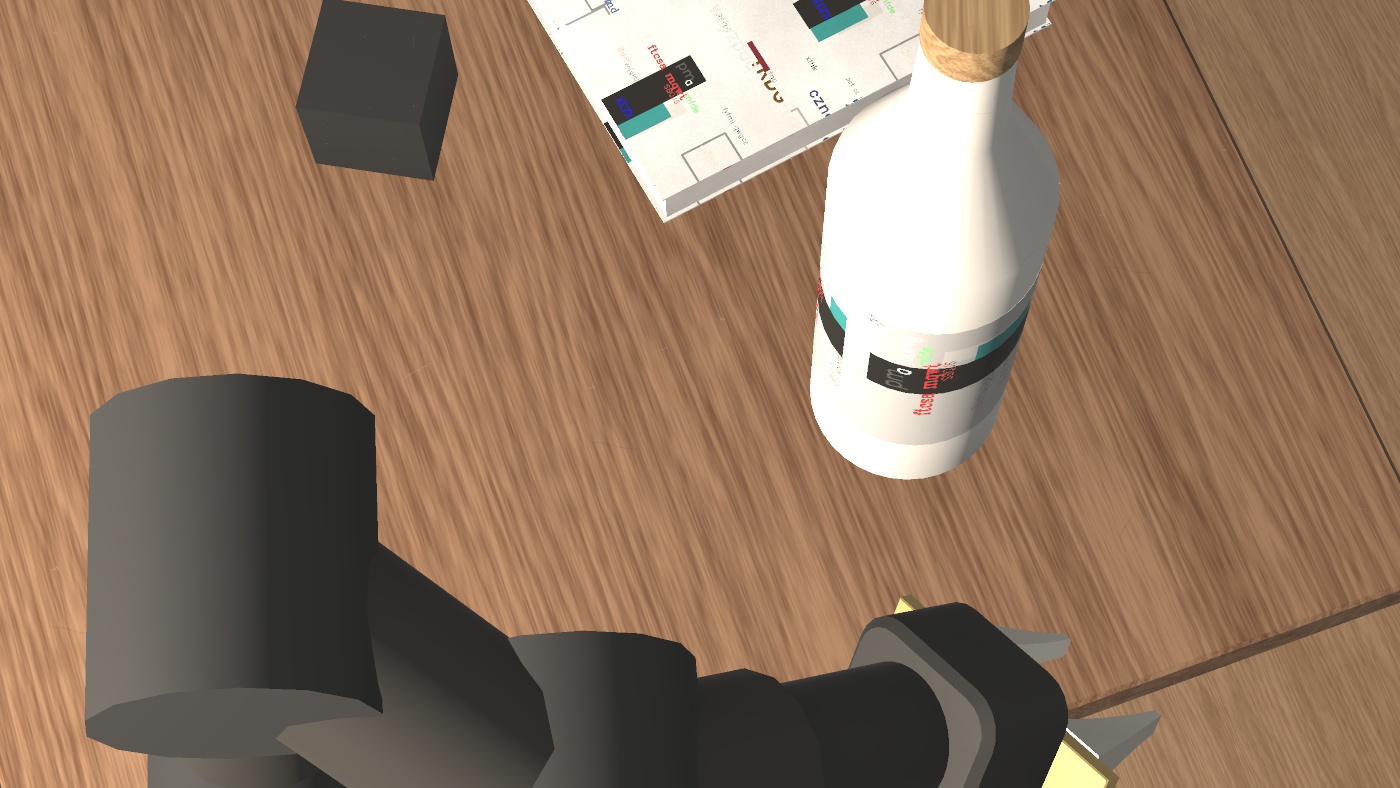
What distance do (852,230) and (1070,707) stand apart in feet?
0.785

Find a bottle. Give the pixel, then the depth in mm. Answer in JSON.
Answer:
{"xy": [932, 249], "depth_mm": 765}

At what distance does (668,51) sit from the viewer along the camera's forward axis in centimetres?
99.6

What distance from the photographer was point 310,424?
620 mm

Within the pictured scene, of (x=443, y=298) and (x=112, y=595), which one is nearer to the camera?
(x=112, y=595)

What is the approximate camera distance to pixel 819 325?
883 mm

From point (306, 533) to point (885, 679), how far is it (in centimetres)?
20.9

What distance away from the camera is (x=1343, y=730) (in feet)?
5.992

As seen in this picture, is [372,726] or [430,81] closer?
[372,726]

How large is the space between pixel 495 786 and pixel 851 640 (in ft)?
1.030

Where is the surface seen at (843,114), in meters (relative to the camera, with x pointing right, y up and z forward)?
(0.059, 0.115, 0.995)

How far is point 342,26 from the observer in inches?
38.19

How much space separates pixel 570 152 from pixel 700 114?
59mm

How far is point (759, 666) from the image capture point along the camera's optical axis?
92.5 centimetres

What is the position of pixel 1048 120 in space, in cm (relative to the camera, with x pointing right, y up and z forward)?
(14.5, 11.4, 100.7)

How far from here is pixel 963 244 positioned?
0.763m

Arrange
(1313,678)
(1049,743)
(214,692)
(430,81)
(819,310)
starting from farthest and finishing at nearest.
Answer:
(1313,678) → (430,81) → (819,310) → (1049,743) → (214,692)

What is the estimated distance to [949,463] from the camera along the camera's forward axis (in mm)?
944
